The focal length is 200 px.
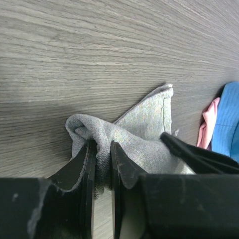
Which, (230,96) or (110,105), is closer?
(110,105)

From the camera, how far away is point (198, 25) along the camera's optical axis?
9.96 inches

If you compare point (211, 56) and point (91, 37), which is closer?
point (91, 37)

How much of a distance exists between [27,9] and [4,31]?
1.8cm

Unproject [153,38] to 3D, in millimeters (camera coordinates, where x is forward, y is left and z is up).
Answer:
(193, -33, 79)

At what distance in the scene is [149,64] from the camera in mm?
200

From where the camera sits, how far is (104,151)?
0.430 ft

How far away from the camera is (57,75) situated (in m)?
0.128

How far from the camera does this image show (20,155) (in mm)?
125

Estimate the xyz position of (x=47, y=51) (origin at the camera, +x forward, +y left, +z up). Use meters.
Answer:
(0.118, 0.044, 0.042)

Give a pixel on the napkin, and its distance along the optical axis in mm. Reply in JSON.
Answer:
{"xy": [143, 130], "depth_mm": 226}

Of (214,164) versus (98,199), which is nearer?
(214,164)

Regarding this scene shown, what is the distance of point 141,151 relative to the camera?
17.8 centimetres

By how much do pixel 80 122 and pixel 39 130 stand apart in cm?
3.3

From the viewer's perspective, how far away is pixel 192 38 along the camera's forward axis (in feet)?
0.824

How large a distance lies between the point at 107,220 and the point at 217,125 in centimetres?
27.6

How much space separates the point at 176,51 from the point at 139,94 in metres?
0.076

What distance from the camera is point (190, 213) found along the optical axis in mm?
31
